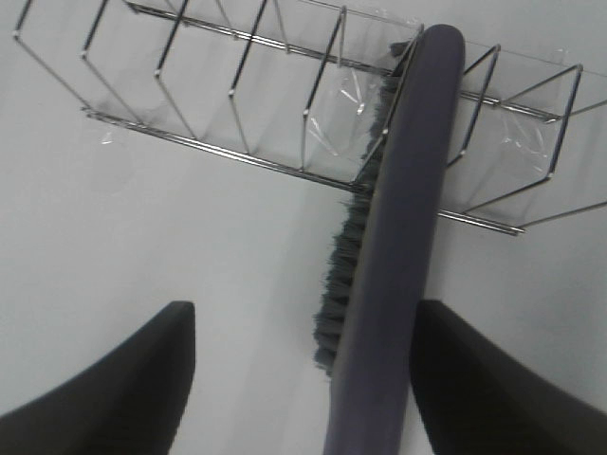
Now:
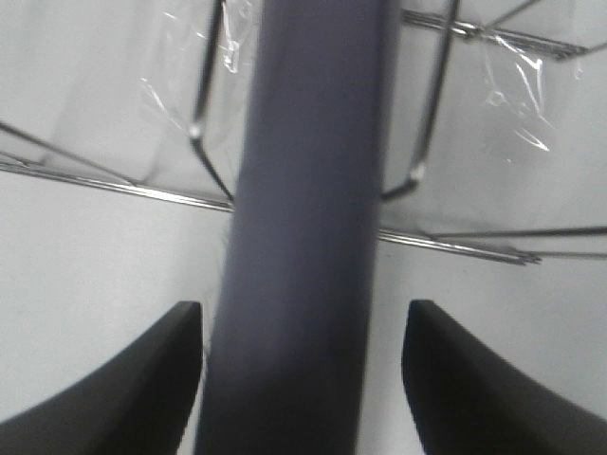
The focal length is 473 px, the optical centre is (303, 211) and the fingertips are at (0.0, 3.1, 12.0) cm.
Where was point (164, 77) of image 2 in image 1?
[322, 114]
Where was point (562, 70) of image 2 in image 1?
[547, 128]
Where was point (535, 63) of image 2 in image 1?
[532, 123]
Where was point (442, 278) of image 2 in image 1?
[468, 239]
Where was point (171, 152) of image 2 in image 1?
[320, 156]
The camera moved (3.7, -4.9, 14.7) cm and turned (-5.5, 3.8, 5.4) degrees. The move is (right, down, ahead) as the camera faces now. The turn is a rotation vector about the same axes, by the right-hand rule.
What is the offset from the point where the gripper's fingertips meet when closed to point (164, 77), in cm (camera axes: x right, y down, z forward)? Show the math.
Same point in image 1: (322, 114)
Lens distortion: small
Without the rotation = (322, 114) rotated by (5.5, -3.8, -5.4) degrees = (279, 66)
Parallax in x = 279 − 164 = 115 px
Pixels from centre = 279 − 303 = -24 px
Depth = (focal length × move right − pixels from centre × move ahead) / parallax = (473 × 3.7 − (-24) × 14.7) / 115 = (1750.1 − (-352.8)) / 115 = 2102.9 / 115 = 18.3 cm
Right of the camera = (x − centre x) × depth / focal length = (164 − 303) × 18.3 / 473 = -5.4 cm
Down from the camera = (y − centre y) × depth / focal length = (77 − 211) × 18.3 / 473 = -5.2 cm
Offset = (right, down, depth) − fingertips = (-5.4, -5.2, 18.3) − (0.0, 3.1, 12.0) = (-5.4, -8.3, 6.3) cm
Is that point where the fingertips would close? no
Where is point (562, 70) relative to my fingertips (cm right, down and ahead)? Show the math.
Same point in image 1: (547, 128)
Lens distortion: small
Without the rotation = (547, 128) rotated by (5.5, -3.8, -5.4) degrees = (503, 62)
Parallax in x = 503 − 562 = -59 px
Pixels from centre = 503 − 303 = 200 px
Depth = (focal length × move right − pixels from centre × move ahead) / parallax = (473 × 3.7 − 200 × 14.7) / (-59) = (1750.1 − 2940) / (-59) = -1189.9 / (-59) = 20.2 cm
Right of the camera ≈ 10.9 cm
Down from the camera ≈ -5.9 cm
Offset = (right, down, depth) − fingertips = (10.9, -5.9, 20.2) − (0.0, 3.1, 12.0) = (10.9, -9.0, 8.2) cm
Is that point where the fingertips would close? no
